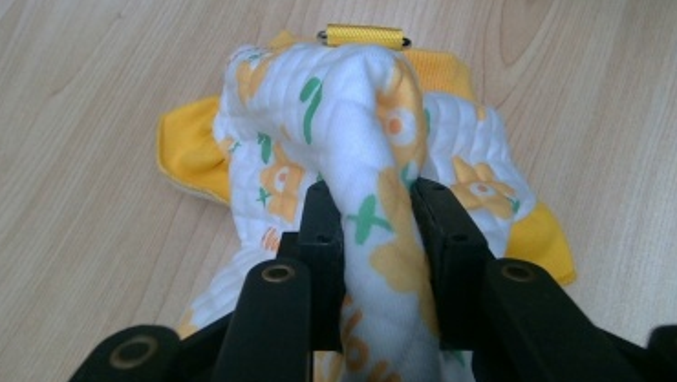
> Which would the camera see as farther away: the spot at pixel column 593, row 280 or the spot at pixel column 438, row 22?
(A) the spot at pixel column 593, row 280
(B) the spot at pixel column 438, row 22
B
> I want to know how far the spot at pixel column 114, row 251 is from the camera.
(A) 20 cm
(B) 36 cm
A
> How far off is the spot at pixel column 661, row 147 from whoever took this picture?
(A) 29 cm
(B) 19 cm
B
> Please tell me the depth of the spot at pixel column 64, row 19 as seen from the camera.
(A) 15 cm
(B) 23 cm
(C) 35 cm
B
> i need the depth for the spot at pixel column 110, row 291
(A) 12 cm
(B) 20 cm
B
> What is the depth value of the spot at pixel column 75, row 88?
(A) 15 cm
(B) 22 cm
B
